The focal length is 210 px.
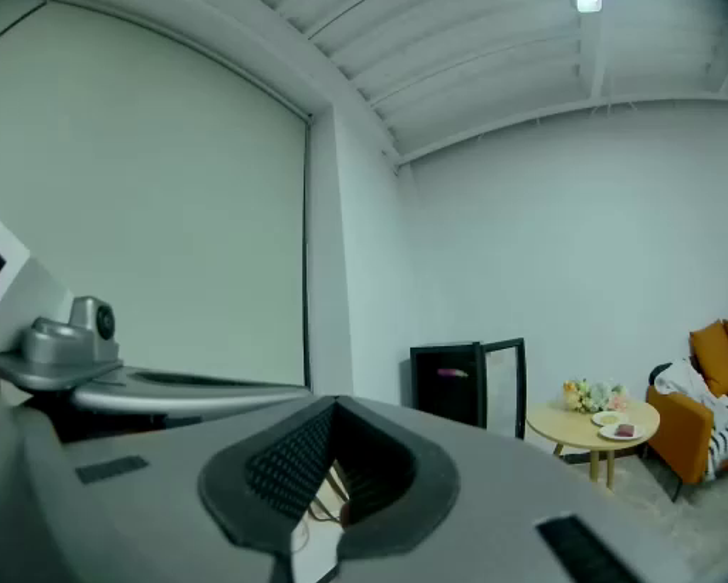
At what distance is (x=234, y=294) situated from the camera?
0.717m

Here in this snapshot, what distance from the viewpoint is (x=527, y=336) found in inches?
50.88

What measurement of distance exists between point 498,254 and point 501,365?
84.6 centimetres

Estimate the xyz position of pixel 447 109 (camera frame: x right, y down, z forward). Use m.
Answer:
(0.735, -1.521, 1.457)

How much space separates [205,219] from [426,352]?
1200mm

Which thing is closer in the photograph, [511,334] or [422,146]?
[511,334]

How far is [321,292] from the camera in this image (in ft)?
3.170

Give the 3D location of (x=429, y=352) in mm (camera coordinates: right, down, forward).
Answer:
(356, 328, 1122)

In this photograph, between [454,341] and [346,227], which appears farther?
[454,341]

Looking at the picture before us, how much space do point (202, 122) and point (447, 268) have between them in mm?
1776

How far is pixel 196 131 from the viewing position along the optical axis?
0.608 metres

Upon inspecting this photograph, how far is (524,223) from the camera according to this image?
137.7cm

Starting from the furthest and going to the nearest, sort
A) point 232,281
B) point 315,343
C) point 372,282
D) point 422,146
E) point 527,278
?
point 422,146 > point 527,278 > point 372,282 > point 315,343 > point 232,281

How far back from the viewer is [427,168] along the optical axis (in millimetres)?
1850

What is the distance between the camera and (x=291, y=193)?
3.399 feet

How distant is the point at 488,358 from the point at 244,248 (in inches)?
48.11

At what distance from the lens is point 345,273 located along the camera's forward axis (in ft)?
3.022

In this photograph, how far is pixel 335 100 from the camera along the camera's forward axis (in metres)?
1.138

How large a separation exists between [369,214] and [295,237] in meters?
0.468

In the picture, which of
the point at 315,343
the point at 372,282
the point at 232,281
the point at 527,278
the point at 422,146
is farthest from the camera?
the point at 422,146

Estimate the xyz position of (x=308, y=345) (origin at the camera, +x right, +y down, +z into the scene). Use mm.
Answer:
(-257, 254, 962)

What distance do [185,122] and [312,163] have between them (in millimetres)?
695

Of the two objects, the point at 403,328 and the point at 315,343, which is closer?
the point at 315,343
